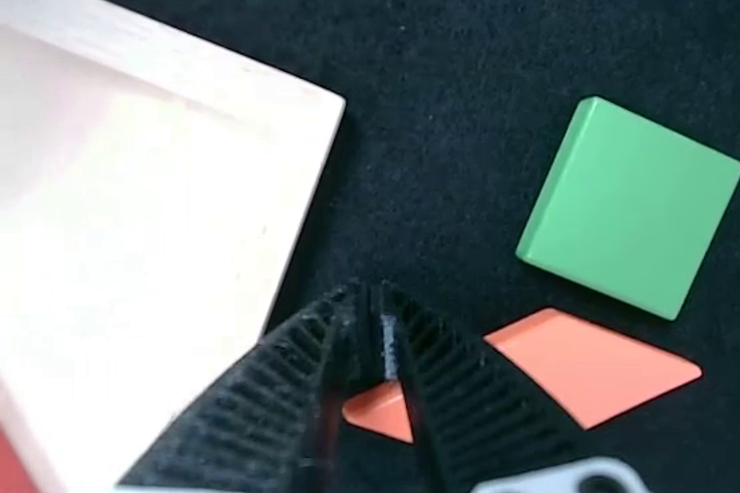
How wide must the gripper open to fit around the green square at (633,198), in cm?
3.6

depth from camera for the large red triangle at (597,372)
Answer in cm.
12.6

